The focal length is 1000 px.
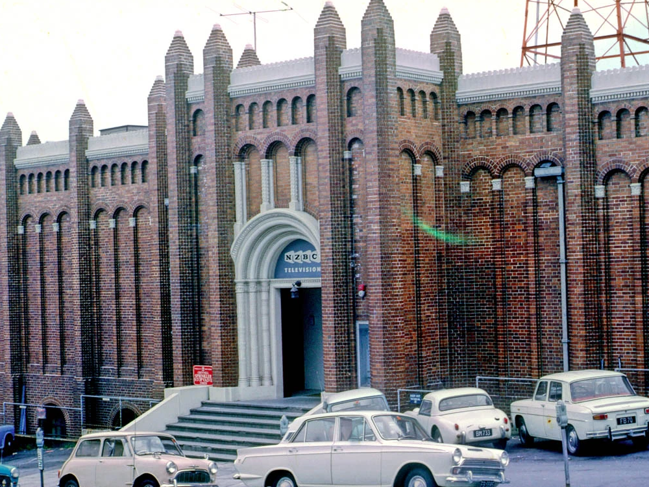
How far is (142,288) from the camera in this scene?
3215 centimetres

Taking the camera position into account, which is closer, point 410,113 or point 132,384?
point 410,113

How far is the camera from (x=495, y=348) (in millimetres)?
25897

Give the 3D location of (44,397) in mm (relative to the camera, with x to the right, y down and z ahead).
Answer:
(-9697, 5338, 34779)

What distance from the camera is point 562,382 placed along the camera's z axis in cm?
2022

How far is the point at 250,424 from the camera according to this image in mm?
25558

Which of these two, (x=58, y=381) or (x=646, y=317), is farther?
(x=58, y=381)

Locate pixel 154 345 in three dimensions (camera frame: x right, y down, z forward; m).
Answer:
(-5.38, 3.21, 31.72)

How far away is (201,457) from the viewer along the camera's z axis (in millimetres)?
25080

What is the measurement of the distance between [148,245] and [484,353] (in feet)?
38.6

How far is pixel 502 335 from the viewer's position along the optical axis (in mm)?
25836

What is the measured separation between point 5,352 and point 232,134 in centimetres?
1393

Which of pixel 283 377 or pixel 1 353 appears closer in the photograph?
pixel 283 377

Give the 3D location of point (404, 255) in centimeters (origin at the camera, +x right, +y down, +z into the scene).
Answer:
(201, 30, 2507)

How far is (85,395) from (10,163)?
8.97 meters

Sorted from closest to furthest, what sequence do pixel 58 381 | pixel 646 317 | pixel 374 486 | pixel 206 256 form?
pixel 374 486 → pixel 646 317 → pixel 206 256 → pixel 58 381

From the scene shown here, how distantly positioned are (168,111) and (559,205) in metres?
11.6

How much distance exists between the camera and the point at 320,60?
2539 cm

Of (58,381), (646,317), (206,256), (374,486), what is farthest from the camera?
(58,381)

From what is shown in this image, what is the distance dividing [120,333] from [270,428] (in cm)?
968

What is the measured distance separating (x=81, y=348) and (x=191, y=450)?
9.21 m

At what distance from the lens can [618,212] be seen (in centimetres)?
2418

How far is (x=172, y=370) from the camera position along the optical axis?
30.5m
